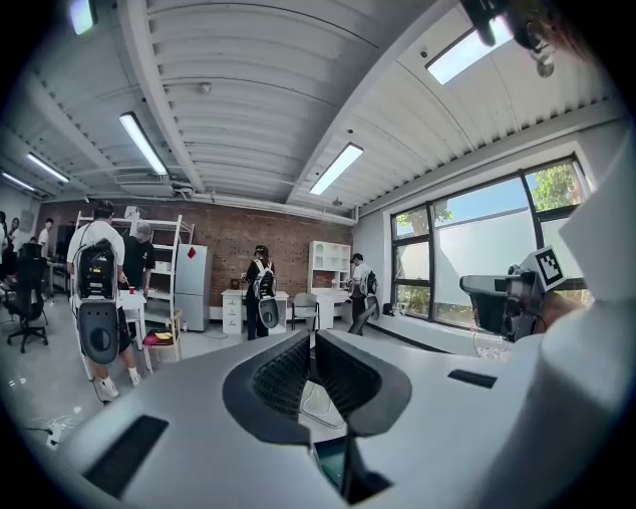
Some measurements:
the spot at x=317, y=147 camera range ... 1.60 meters.
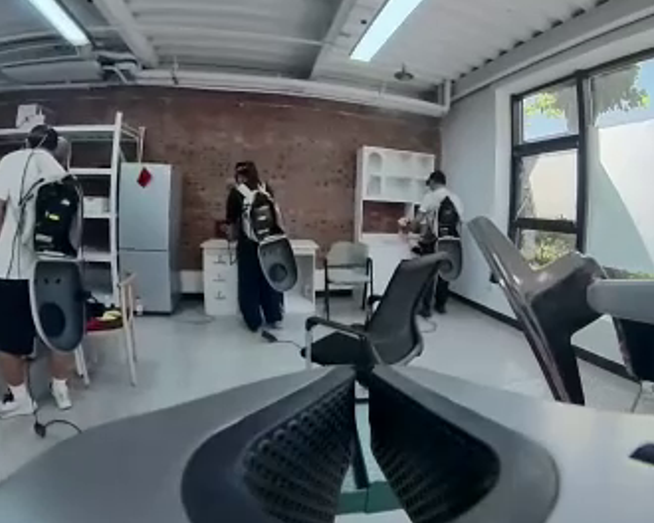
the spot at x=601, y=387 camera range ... 1.53 meters.
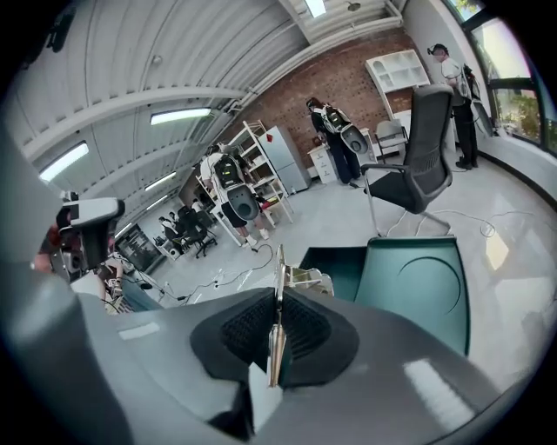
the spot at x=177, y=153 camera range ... 3.22 meters.
